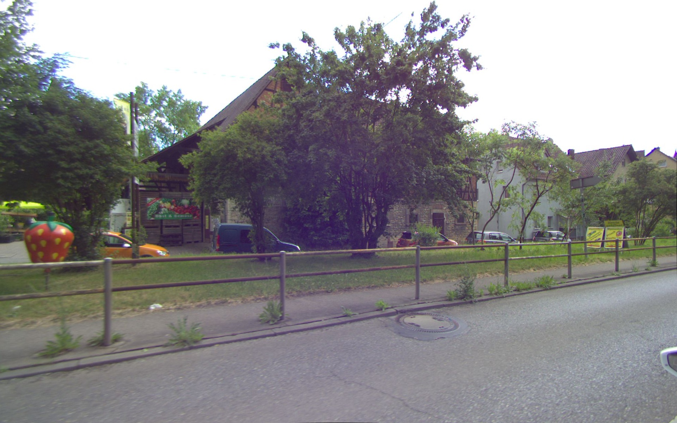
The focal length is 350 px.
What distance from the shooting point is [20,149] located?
6915 mm

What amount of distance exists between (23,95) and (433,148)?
10.8 m

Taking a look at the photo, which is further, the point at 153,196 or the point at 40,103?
the point at 153,196

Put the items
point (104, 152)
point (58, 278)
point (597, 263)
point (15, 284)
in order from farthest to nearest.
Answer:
point (597, 263), point (104, 152), point (58, 278), point (15, 284)

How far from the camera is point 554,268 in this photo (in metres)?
9.87

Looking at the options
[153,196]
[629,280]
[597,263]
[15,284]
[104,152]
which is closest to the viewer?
[15,284]

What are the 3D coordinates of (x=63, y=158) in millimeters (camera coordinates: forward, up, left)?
(7281, 1130, 5826)

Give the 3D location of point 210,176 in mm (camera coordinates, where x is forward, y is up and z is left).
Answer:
(9071, 945, 3410)

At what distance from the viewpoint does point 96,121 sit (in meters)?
7.74

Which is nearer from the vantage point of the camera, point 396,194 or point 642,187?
point 396,194

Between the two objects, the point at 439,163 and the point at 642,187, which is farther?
the point at 642,187

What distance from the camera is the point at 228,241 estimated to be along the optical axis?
14523mm

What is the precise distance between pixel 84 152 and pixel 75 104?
1.10m

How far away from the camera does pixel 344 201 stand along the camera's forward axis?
1147 cm

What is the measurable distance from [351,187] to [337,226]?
9.75 m

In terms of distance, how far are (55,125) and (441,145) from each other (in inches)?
472

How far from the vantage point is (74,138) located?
7470 millimetres

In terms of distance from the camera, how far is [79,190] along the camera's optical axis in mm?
8148

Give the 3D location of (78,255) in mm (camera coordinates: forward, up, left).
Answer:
(8329, -952, 6293)

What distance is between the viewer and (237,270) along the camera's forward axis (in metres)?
8.04

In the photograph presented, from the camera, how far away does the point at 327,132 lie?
8.90 metres

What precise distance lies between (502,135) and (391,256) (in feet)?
22.2

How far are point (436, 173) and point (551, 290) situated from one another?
13.7 ft
